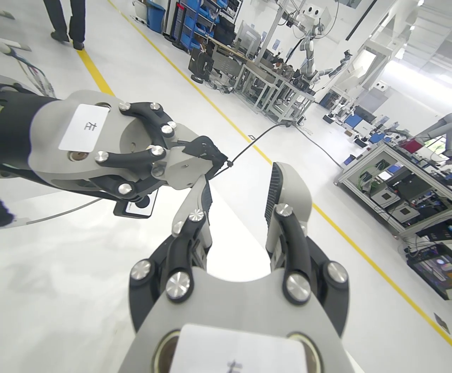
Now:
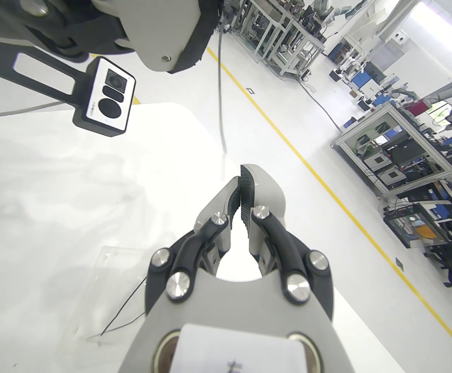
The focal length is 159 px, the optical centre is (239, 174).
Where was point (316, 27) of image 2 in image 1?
[305, 85]
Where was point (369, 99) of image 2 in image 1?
[365, 137]
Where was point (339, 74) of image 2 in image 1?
[331, 117]
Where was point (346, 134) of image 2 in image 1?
[347, 171]
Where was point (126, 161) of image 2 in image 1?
[142, 225]
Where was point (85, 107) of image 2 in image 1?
[125, 205]
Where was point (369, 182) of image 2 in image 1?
[382, 220]
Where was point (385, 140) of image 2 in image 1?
[389, 175]
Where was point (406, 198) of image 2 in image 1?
[426, 237]
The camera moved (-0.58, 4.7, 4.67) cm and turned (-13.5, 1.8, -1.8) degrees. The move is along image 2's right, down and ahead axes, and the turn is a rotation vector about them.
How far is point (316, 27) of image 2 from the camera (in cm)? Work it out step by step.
Same point in image 1: (305, 85)
Lens distortion: small
Corrected for the turn = (305, 85) rotated by (13.5, -1.8, 1.8) degrees = (315, 32)
Disparity in y = 32 - 27 = 5 px, too small to triangulate
Depth by eye: about 302.2 cm
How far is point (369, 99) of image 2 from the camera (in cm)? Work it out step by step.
Same point in image 1: (365, 137)
Lens distortion: small
Corrected for the turn = (365, 137) rotated by (13.5, -1.8, 1.8) degrees = (369, 100)
Disparity in y = 100 - 99 = 1 px, too small to triangulate
Depth by eye: about 485.4 cm
